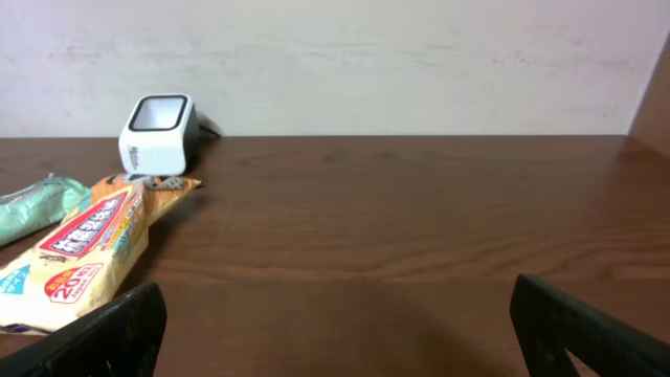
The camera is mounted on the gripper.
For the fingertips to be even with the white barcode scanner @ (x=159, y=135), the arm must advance 372 millimetres.
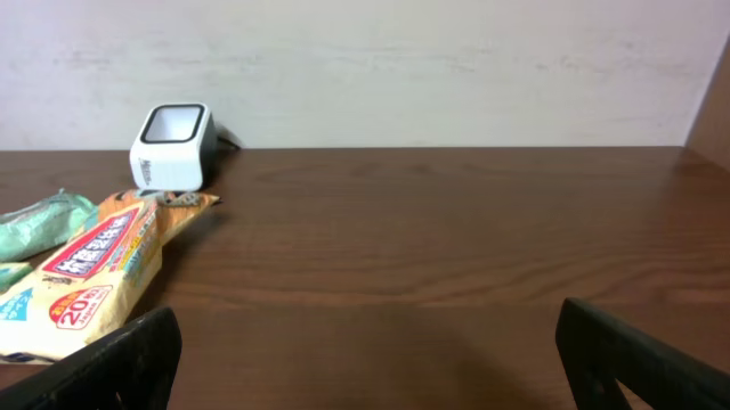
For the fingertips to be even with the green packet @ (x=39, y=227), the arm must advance 253 millimetres.
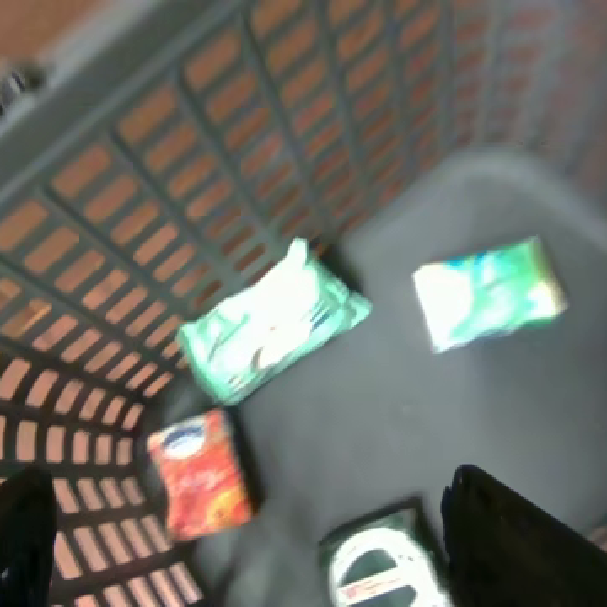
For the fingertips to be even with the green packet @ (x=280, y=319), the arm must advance 245 millimetres.
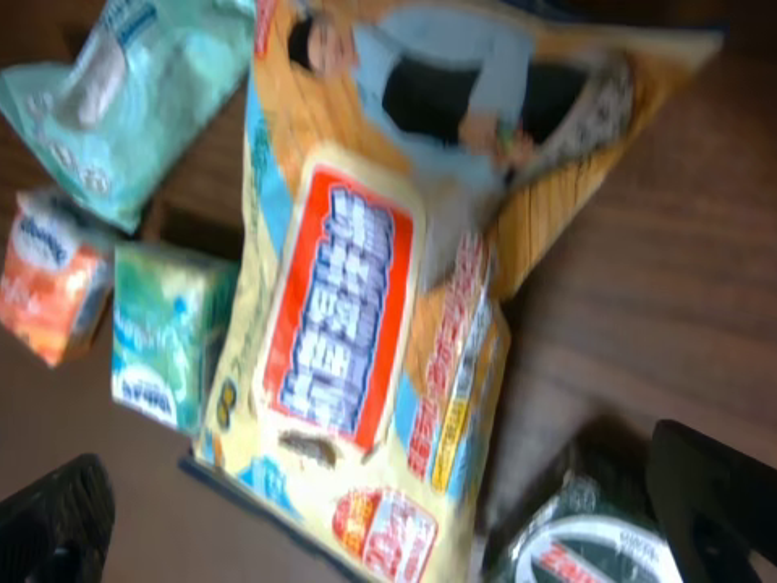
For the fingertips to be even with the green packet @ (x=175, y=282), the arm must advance 116 millimetres.
